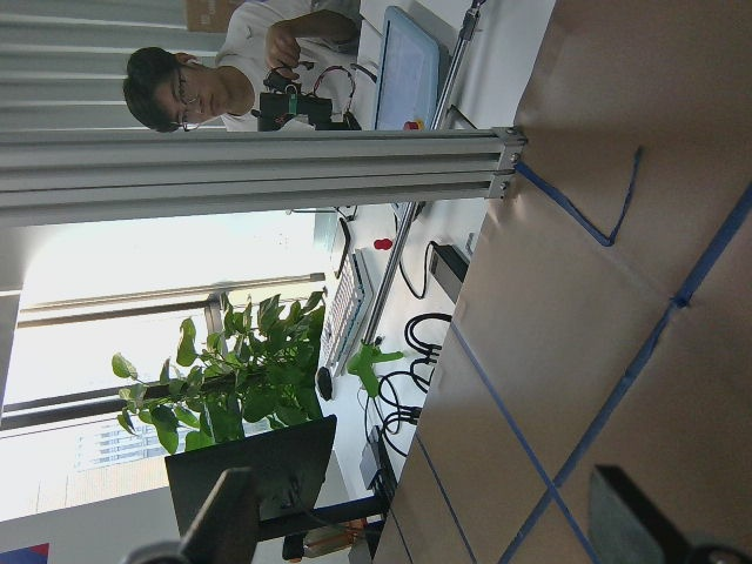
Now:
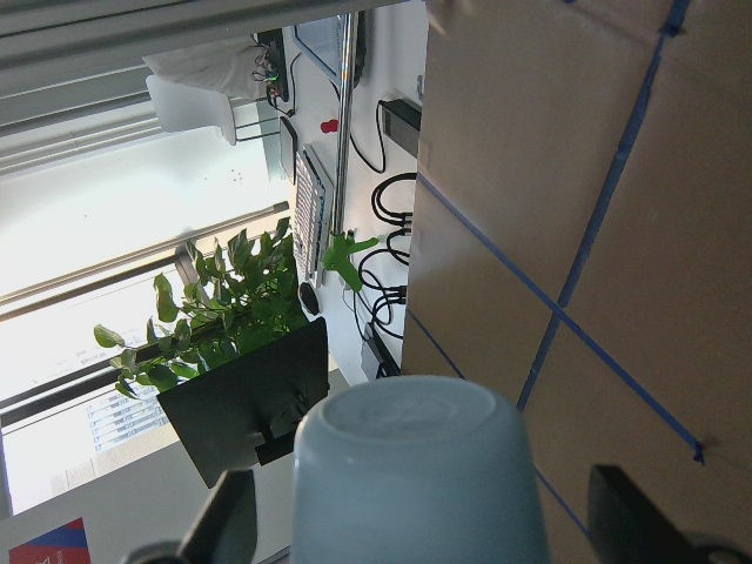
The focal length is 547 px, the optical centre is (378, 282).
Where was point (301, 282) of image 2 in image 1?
[321, 366]
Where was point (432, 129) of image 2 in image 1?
[473, 292]
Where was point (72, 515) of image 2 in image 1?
[38, 539]
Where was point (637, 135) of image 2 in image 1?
[642, 369]
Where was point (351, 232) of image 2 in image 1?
[380, 339]
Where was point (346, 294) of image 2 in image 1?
[361, 392]
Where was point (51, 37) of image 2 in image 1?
[186, 191]
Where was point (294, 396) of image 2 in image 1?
[289, 482]
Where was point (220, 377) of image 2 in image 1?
[226, 452]
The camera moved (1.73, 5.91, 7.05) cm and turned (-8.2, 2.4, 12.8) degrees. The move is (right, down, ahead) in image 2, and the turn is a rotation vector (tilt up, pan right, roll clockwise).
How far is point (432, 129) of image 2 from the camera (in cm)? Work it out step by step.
In image 1: (473, 292)
Lens distortion: small
Corrected for the turn = (473, 292) rotated by (8.2, -2.4, -12.8) degrees = (442, 195)
Disparity in y = 195 - 129 = 66 px
Pixels from centre = 195 - 282 = -87 px
Depth = (focal length × move down - pixels from centre × move ahead) / disparity = (547 × 5.91 - (-87) × 7.05) / 66 = (3232.77 - (-613.35)) / 66 = 3846.12 / 66 = 58.3 cm
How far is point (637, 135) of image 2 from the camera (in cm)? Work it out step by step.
In image 1: (642, 369)
Lens distortion: small
Corrected for the turn = (642, 369) rotated by (8.2, -2.4, -12.8) degrees = (617, 233)
Disparity in y = 233 - 135 = 98 px
Pixels from centre = 233 - 282 = -49 px
Depth = (focal length × move down - pixels from centre × move ahead) / disparity = (547 × 5.91 - (-49) × 7.05) / 98 = (3232.77 - (-345.45)) / 98 = 3578.22 / 98 = 36.5 cm
